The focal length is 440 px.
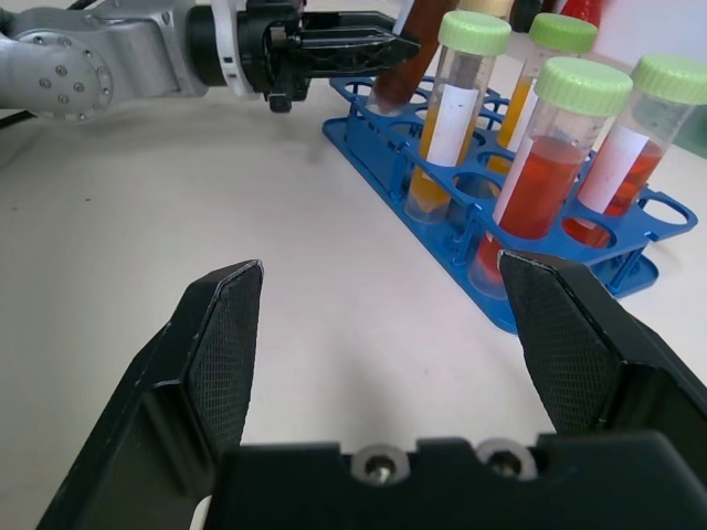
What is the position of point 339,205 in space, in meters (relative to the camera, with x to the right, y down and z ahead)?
(-0.004, -0.039, 0.291)

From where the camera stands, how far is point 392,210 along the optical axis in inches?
11.49

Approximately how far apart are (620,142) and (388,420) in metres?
0.178

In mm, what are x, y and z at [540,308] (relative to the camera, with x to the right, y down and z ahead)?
(38, 9, 85)

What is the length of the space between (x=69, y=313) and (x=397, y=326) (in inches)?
6.14

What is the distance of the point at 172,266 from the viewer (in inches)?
9.08

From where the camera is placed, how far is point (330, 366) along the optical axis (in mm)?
198

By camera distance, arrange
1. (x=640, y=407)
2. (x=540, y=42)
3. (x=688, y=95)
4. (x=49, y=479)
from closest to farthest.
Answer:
(x=640, y=407)
(x=49, y=479)
(x=688, y=95)
(x=540, y=42)

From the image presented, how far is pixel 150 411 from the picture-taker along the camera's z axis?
61mm

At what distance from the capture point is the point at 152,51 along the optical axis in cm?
26.9

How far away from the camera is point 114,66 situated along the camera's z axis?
0.876 ft

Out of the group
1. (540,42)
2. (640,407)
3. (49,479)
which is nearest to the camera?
(640,407)

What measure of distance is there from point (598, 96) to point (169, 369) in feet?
0.575

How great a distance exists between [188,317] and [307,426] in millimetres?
118

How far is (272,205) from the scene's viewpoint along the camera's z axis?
281 millimetres

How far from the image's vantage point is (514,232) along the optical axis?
209 mm

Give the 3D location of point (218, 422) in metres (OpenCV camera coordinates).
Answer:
(-0.021, 0.026, 0.071)

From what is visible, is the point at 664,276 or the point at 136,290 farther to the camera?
the point at 664,276

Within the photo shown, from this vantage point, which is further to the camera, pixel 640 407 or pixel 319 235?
pixel 319 235

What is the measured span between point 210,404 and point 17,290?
195 millimetres

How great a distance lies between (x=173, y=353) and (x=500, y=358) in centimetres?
18.5

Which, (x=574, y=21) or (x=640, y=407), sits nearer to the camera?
(x=640, y=407)

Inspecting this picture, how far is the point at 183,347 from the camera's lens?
0.066 m
